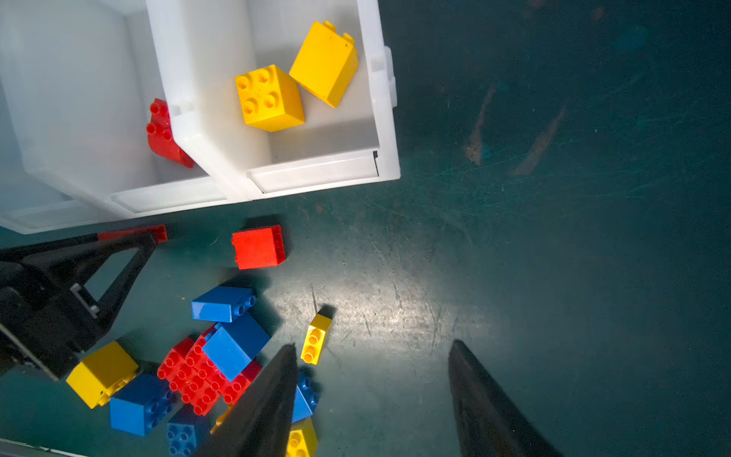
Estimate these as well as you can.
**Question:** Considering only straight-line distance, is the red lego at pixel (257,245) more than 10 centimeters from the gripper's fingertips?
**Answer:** Yes

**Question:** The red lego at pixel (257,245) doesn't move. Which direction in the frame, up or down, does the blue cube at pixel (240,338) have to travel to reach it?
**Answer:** Up

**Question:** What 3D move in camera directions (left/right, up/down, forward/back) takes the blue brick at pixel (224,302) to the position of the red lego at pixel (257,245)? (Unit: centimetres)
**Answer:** Right: 2.8 centimeters, up: 4.6 centimeters and forward: 0.1 centimeters

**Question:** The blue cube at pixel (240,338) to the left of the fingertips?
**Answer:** Yes

